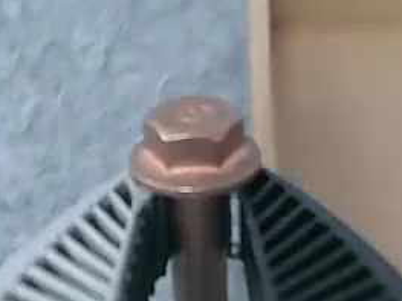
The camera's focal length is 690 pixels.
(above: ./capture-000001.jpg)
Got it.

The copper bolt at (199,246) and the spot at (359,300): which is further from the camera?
the copper bolt at (199,246)
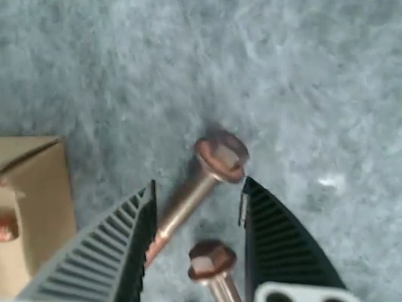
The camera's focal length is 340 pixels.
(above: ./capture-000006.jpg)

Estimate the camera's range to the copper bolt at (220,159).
4.6 inches
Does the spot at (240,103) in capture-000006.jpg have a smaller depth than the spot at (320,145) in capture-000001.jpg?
yes
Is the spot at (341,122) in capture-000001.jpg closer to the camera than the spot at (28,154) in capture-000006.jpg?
no
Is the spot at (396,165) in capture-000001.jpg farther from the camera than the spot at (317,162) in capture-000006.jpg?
yes
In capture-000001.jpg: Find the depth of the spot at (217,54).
9.6 inches
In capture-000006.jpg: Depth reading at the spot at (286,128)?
4.7 inches
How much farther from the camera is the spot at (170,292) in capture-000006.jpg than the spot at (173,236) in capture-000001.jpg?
1.1 inches
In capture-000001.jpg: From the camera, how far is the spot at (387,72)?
9.1 inches
